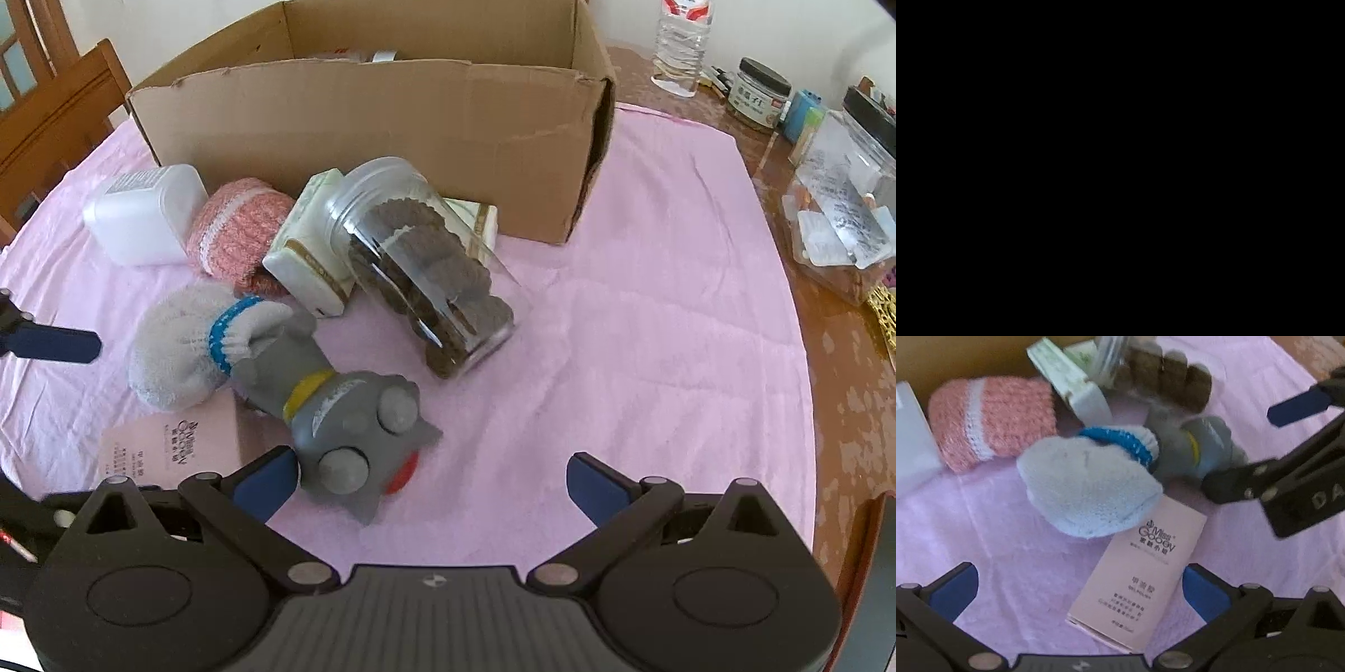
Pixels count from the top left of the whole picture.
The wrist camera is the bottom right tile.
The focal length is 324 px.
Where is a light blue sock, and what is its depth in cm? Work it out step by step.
Position in the image: (1089, 485)
Edges: (1028, 498), (1147, 469)
Size in the image = sqrt((1147 - 1028)**2 + (498 - 469)**2) = 122 px
Physical size ~ 5.6 cm
Distance = focal length * physical size / size in the image = 324 * 5.6 / 122 = 14.9 cm
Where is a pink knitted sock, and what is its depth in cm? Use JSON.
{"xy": [993, 420], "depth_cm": 18.2}
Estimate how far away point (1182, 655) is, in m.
0.06
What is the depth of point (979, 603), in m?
0.16
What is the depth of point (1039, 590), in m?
0.16
